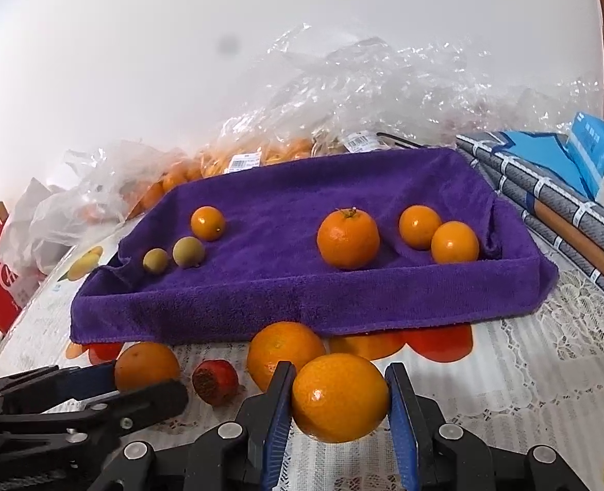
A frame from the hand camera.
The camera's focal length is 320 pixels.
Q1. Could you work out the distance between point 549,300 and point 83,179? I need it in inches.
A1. 19.3 inches or so.

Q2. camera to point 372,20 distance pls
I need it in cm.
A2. 38.1 centimetres, roughly.

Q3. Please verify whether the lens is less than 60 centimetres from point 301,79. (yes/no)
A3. yes

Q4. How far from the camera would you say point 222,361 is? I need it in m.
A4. Somewhere near 0.156 metres.

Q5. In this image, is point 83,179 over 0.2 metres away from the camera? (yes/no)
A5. yes

